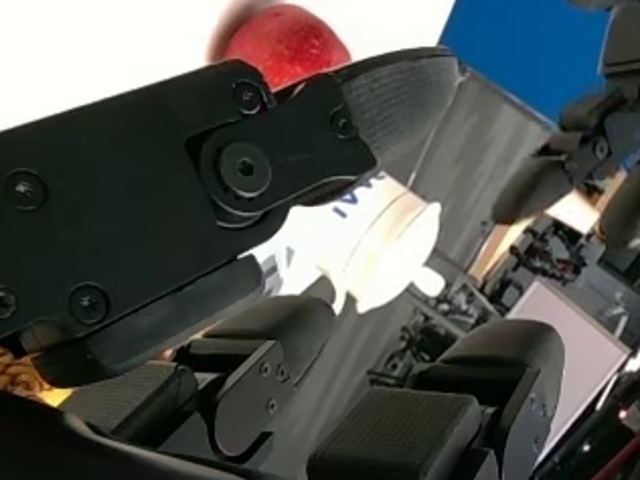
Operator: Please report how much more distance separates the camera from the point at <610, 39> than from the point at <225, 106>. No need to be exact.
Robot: Around 27cm
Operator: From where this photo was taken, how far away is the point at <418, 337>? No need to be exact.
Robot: Around 470cm
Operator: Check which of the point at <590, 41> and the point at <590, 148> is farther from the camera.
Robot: The point at <590, 41>
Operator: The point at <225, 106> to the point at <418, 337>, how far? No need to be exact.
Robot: Around 468cm
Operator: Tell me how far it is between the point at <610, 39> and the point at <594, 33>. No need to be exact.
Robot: Around 83cm
